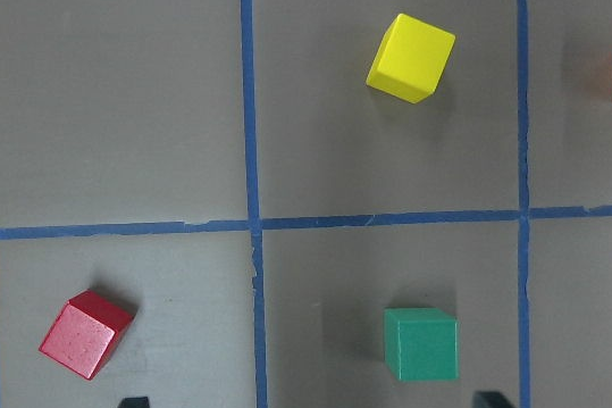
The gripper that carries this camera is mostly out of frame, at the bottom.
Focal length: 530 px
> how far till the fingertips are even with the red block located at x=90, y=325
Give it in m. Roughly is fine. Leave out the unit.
0.26
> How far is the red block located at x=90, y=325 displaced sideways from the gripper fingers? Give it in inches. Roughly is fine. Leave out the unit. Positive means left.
+6
